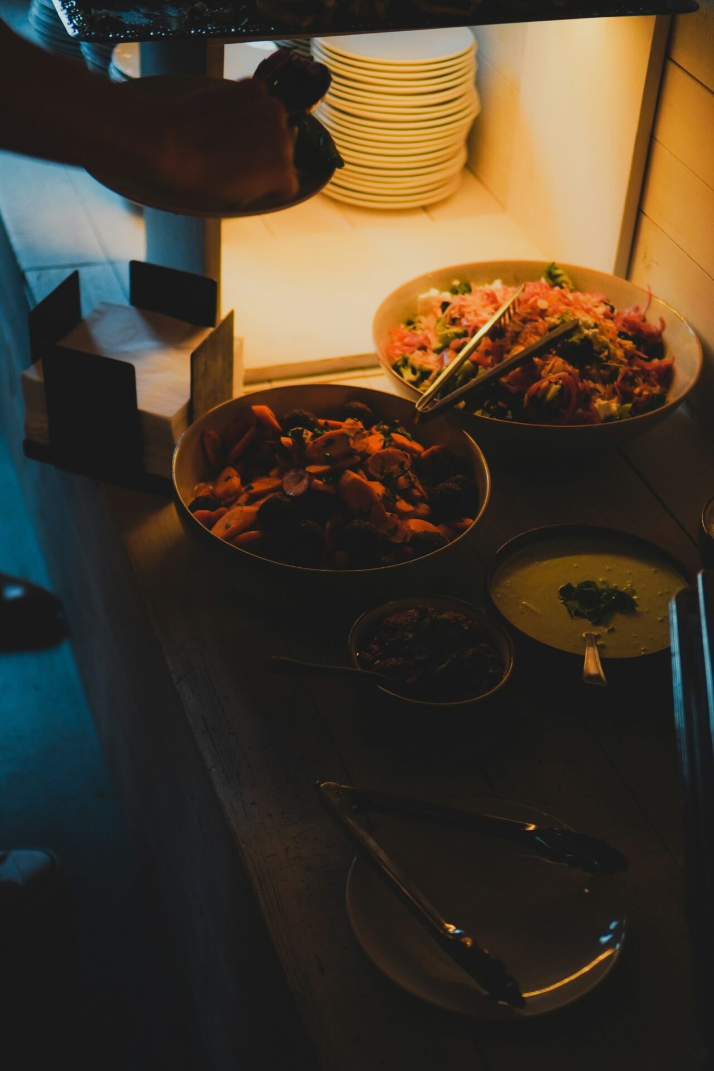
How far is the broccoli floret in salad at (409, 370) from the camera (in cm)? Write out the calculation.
Opposite edges: (396, 359), (430, 382)
Physical span: about 5.9 cm
Span in pixels = sqrt((430 - 396)^2 + (382 - 359)^2) = 41 px
Focal length: about 1060 px
Distance = focal length * physical span / span in pixels = 1060 * 5.9 / 41 = 152.5 cm
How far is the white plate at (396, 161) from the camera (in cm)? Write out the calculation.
Opposite edges: (343, 163), (466, 157)
Physical span: about 23.5 cm
Span in pixels = sqrt((466 - 343)^2 + (163 - 157)^2) = 123 px
Distance = focal length * physical span / span in pixels = 1060 * 23.5 / 123 = 202.5 cm
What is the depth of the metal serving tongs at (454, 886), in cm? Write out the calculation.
Opposite edges: (346, 900), (623, 900)
Physical span: about 24.5 cm
Span in pixels = 623 - 346 = 277 px
Distance = focal length * physical span / span in pixels = 1060 * 24.5 / 277 = 93.8 cm
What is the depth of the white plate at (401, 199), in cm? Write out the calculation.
Opposite edges: (323, 192), (458, 189)
Physical span: about 26.5 cm
Span in pixels = sqrt((458 - 323)^2 + (192 - 189)^2) = 135 px
Distance = focal length * physical span / span in pixels = 1060 * 26.5 / 135 = 208.1 cm
